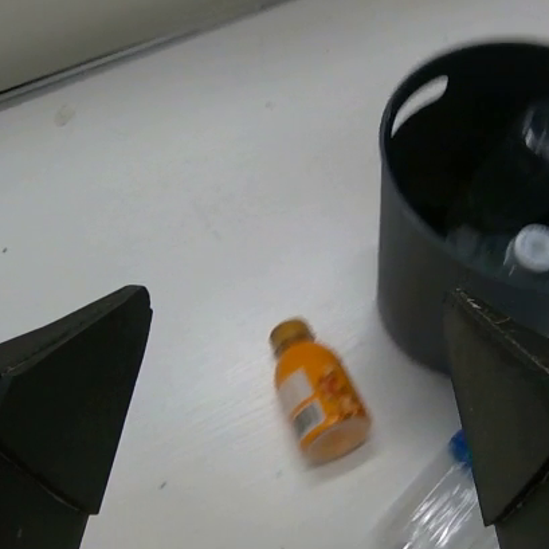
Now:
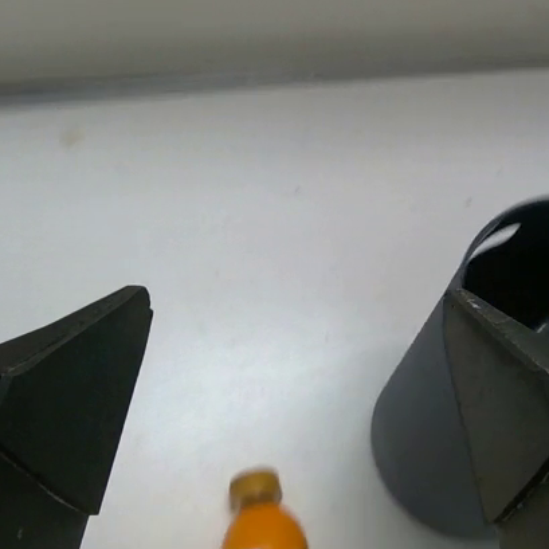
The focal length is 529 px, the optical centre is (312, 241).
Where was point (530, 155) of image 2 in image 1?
[471, 16]
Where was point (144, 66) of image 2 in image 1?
[106, 40]
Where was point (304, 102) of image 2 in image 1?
[254, 30]
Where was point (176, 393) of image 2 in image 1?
[210, 289]
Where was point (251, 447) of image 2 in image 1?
[282, 313]
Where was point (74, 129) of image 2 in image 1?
[63, 109]
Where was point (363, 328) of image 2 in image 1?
[352, 199]
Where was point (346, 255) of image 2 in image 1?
[324, 145]
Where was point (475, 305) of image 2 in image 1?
on the gripper
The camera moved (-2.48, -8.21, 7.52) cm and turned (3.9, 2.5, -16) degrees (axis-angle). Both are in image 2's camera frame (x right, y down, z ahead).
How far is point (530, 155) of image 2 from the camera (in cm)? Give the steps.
Same point in image 1: (471, 16)
Lens distortion: small
With the camera's turn undone = (471, 16) rotated by (-3.9, -2.5, 16) degrees = (492, 107)
Parallax in y = 107 - 155 = -48 px
Pixels from centre = 107 - 241 = -134 px
Depth = (focal length * move down - pixels from centre * move ahead) / parallax = (529 * (-8.21) - (-134) * 7.52) / (-48) = (-4343.09 - (-1007.68)) / (-48) = -3335.41 / (-48) = 69.5 cm
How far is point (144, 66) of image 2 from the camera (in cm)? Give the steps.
Same point in image 1: (106, 40)
Lens distortion: small
With the camera's turn undone = (106, 40) rotated by (-3.9, -2.5, 16) degrees = (143, 26)
Parallax in y = 26 - 66 = -40 px
Pixels from centre = 26 - 241 = -215 px
Depth = (focal length * move down - pixels from centre * move ahead) / parallax = (529 * (-8.21) - (-215) * 7.52) / (-40) = (-4343.09 - (-1616.8)) / (-40) = -2726.29 / (-40) = 68.2 cm
